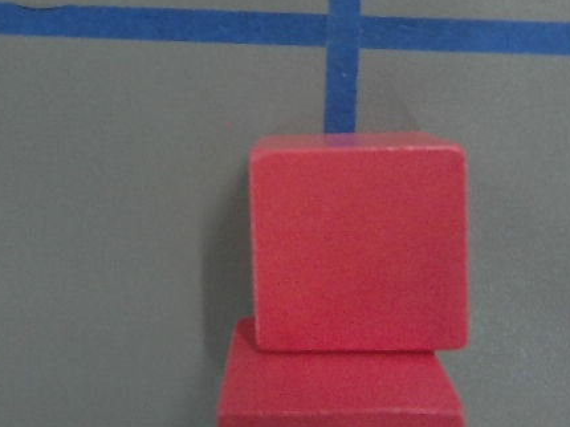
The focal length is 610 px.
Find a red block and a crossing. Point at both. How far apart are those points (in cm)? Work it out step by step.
Red block: pixel (341, 405), depth ≈ 13.0 cm
Crossing: pixel (346, 27), depth ≈ 18.9 cm
Difference across the image ≈ 9.1 cm
Depth difference = 18.9 − 13.0 = 5.9 cm
Straight-line distance = √(difference across the image² + depth difference²) = √(9.1² + 5.9²) = 10.8 cm
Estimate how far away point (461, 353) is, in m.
0.197
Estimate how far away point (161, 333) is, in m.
0.200
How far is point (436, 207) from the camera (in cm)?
14.5
